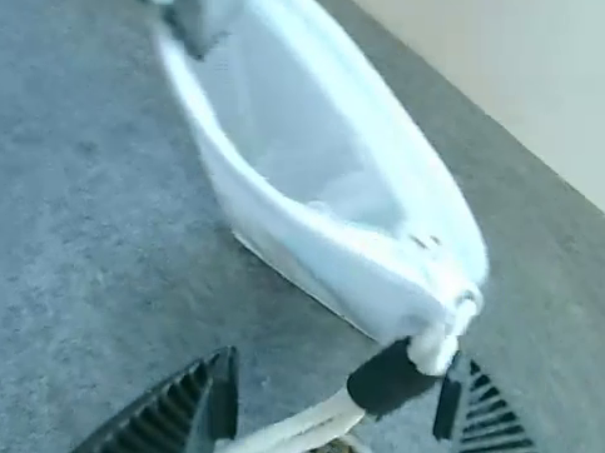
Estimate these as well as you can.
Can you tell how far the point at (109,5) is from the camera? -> Depth: 19.3 in.
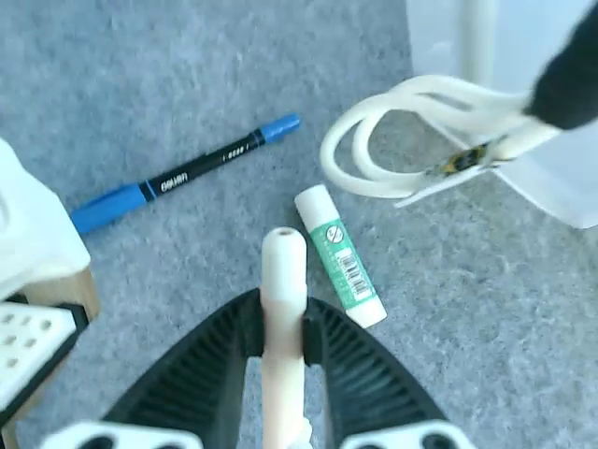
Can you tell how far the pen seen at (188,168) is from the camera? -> Depth: 9.2 in.
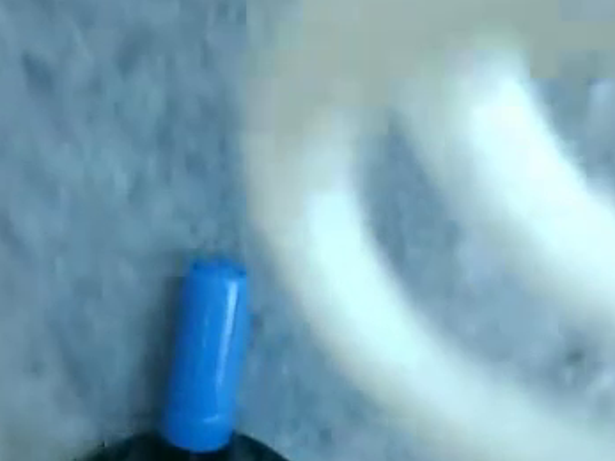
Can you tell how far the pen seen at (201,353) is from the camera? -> Depth: 4.1 in.
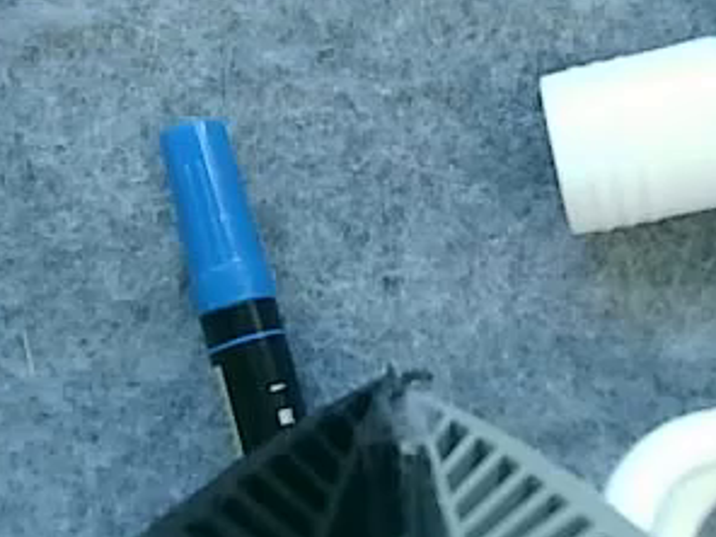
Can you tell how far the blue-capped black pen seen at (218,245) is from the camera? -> Depth: 5.4 in.
